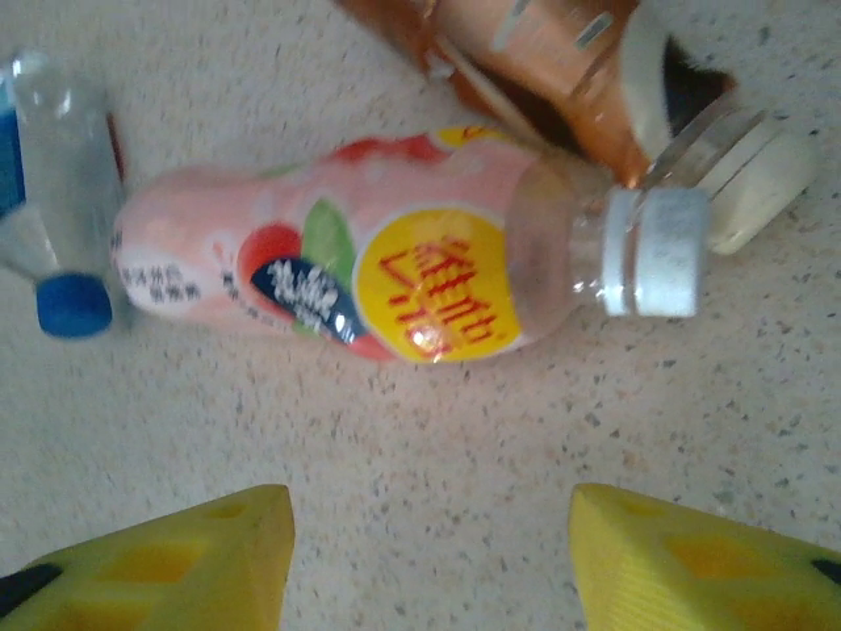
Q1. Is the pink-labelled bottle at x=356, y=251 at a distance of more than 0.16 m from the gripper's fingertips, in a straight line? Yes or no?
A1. No

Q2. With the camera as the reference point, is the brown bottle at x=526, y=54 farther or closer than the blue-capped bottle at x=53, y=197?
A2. Closer

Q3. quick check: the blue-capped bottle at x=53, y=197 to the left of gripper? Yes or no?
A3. Yes

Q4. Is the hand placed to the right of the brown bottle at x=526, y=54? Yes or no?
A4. No

